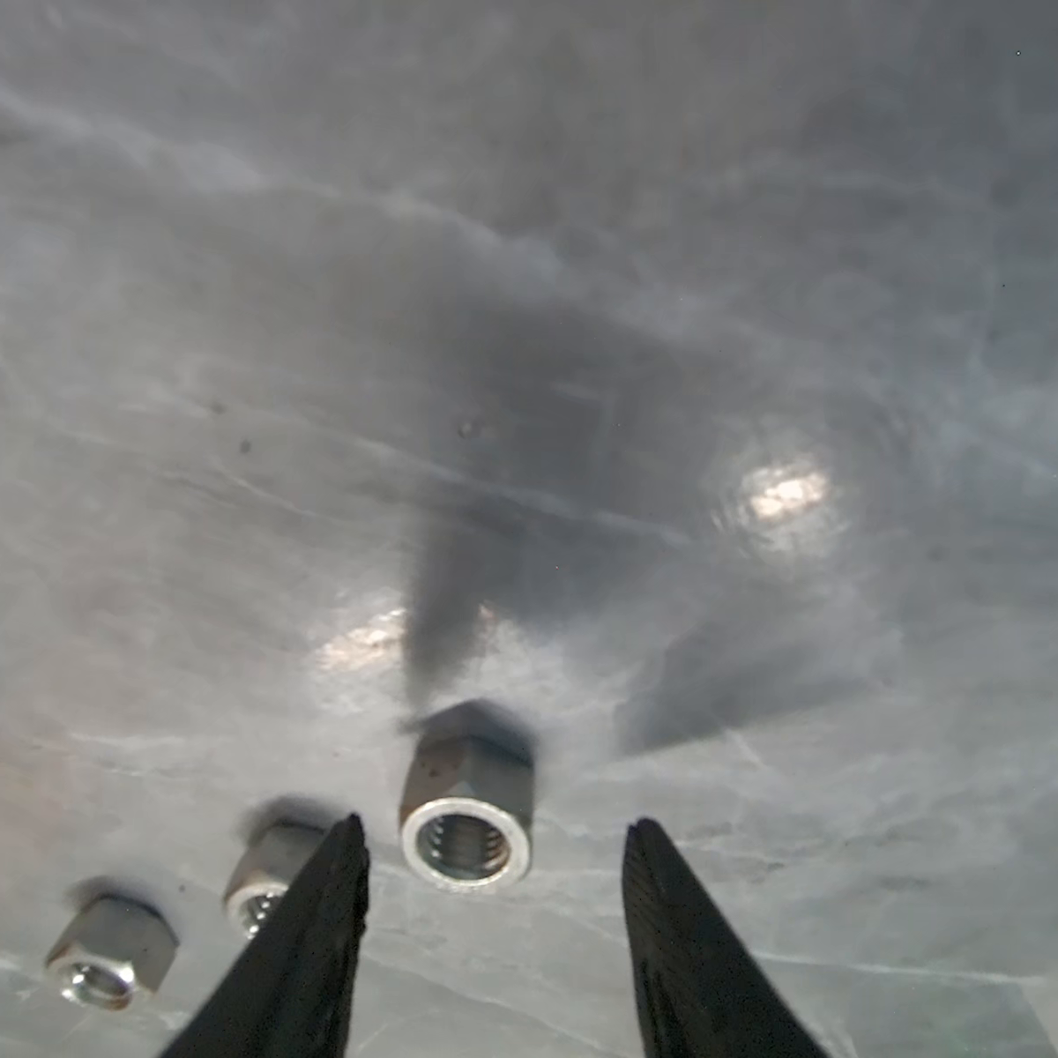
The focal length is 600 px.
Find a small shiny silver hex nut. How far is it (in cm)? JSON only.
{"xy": [110, 957], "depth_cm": 13.7}
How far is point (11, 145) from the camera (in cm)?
7.8
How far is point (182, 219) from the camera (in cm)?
8.0
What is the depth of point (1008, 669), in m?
0.093
